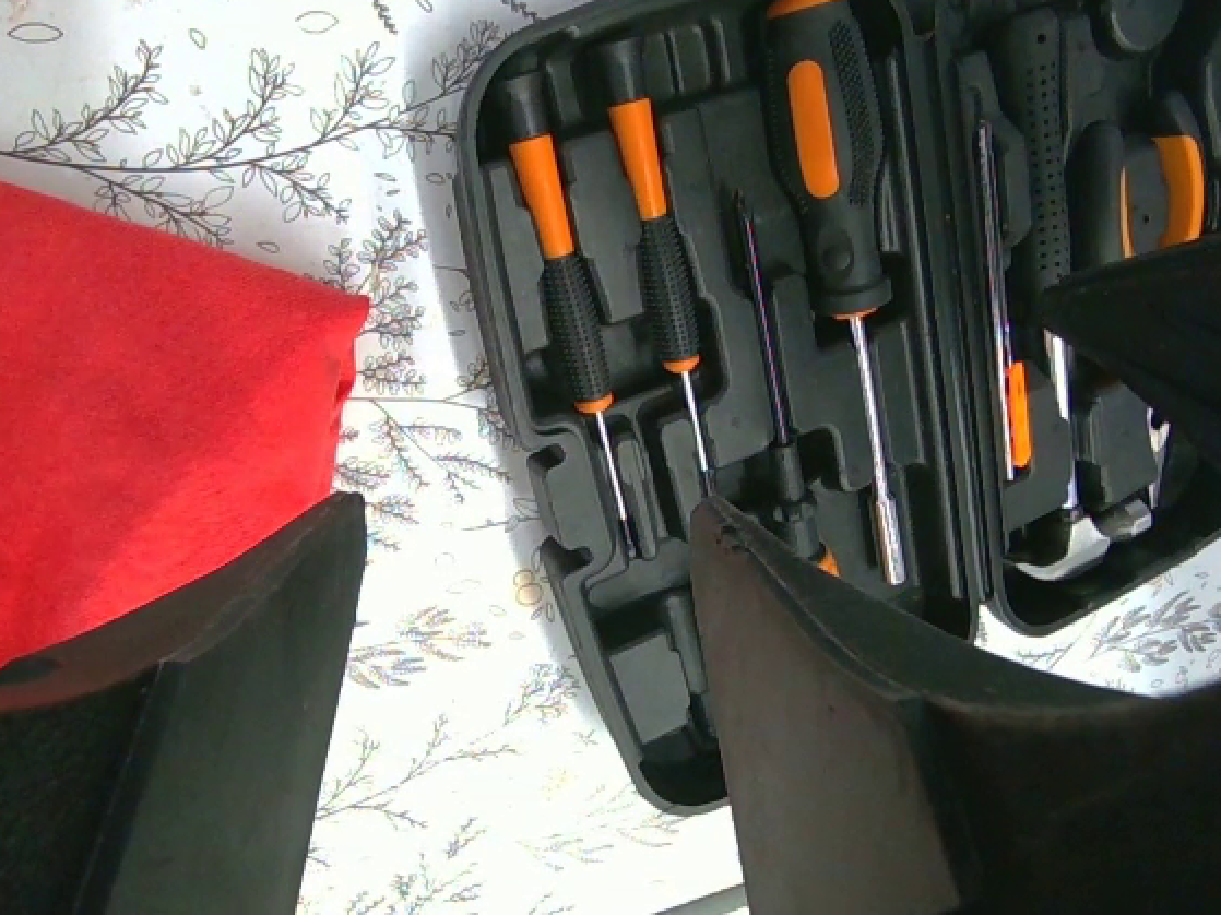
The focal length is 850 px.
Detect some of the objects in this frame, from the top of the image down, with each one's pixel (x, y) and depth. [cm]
- orange and black screwdriver: [667, 287]; 24.5 cm
- orange and black screwdriver: [571, 309]; 23.5 cm
- orange and black screwdriver: [793, 520]; 27.6 cm

